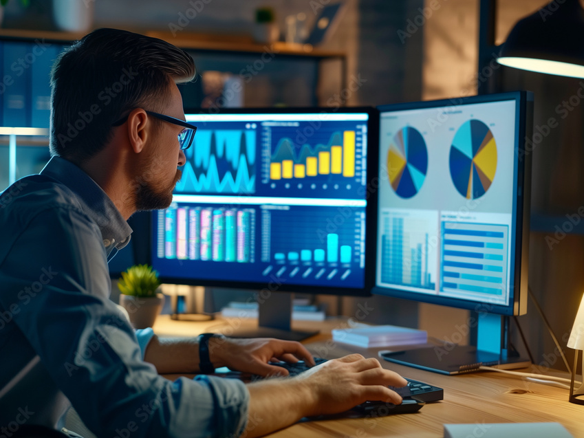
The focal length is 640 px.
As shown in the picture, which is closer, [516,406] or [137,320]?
[516,406]

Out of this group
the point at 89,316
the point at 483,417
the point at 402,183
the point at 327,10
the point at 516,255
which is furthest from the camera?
the point at 327,10

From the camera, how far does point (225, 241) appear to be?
61.9 inches

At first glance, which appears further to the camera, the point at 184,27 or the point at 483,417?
the point at 184,27

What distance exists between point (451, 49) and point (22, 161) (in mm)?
1972

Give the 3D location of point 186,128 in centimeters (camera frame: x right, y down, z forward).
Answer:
(-19, -16, 111)

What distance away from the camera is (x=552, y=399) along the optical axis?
3.56 ft

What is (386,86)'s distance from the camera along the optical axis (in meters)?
3.07

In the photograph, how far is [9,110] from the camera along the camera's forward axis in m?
2.40

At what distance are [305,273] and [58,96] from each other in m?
0.73

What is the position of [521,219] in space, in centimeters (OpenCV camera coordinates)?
(43, 0, 120)

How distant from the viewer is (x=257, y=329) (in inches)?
62.5

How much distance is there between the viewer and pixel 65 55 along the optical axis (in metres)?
1.00

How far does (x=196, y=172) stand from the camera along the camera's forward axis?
5.23 feet

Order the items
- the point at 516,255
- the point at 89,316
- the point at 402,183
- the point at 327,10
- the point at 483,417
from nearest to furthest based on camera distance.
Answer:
the point at 89,316 < the point at 483,417 < the point at 516,255 < the point at 402,183 < the point at 327,10

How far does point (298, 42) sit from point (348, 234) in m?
1.59

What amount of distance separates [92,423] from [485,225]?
2.78 ft

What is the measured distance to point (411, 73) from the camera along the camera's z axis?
9.83 feet

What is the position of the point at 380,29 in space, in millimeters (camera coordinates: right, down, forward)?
(425, -917, 3086)

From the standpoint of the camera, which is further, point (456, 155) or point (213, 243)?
point (213, 243)

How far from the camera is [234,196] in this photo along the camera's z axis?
5.13 feet

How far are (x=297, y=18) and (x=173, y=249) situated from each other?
1786 mm

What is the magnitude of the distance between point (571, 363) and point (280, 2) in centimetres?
218
